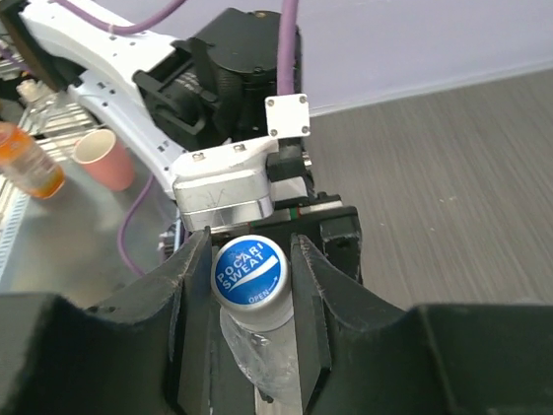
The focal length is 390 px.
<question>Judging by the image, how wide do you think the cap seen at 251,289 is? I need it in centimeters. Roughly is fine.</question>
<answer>2</answer>
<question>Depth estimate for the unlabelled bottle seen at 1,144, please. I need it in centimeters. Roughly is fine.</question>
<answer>68</answer>
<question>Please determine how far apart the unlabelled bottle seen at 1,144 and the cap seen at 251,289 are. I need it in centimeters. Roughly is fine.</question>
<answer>73</answer>
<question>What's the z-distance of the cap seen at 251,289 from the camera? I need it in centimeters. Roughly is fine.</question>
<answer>13</answer>
